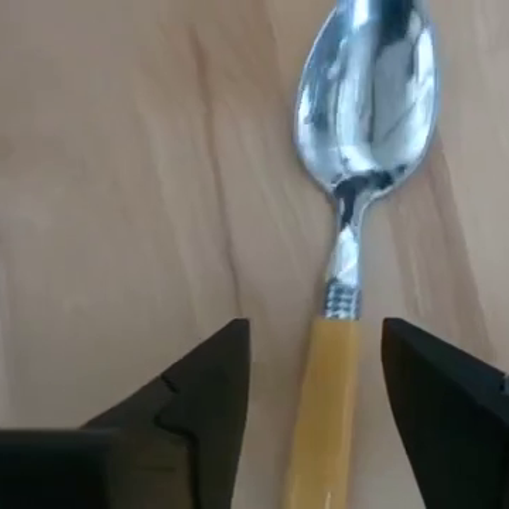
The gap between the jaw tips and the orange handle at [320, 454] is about 1.5 inches.
